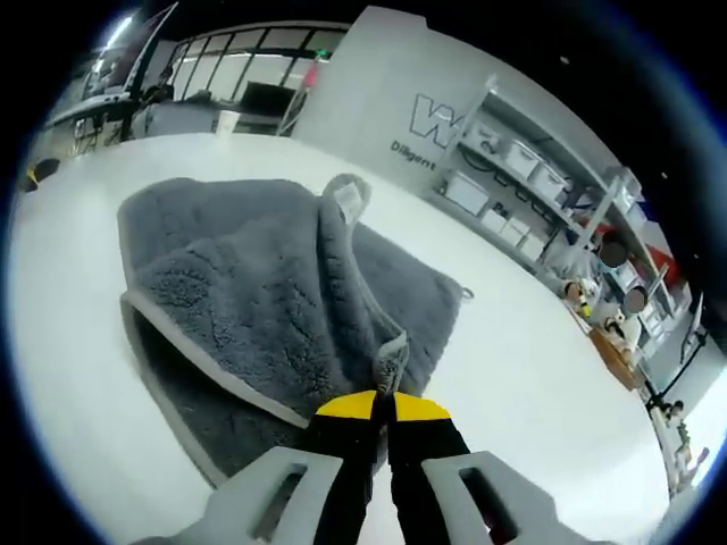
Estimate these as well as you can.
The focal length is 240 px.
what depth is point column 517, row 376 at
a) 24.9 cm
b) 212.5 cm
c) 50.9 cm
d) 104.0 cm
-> a)
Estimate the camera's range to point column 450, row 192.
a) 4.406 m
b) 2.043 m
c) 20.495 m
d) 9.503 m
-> b)
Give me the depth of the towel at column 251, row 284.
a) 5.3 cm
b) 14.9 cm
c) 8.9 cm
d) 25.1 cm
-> b)
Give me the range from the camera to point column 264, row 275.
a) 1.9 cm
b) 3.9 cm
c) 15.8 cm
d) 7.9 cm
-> c)
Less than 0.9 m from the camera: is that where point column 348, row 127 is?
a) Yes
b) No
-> b)
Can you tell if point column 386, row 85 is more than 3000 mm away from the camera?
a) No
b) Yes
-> a)
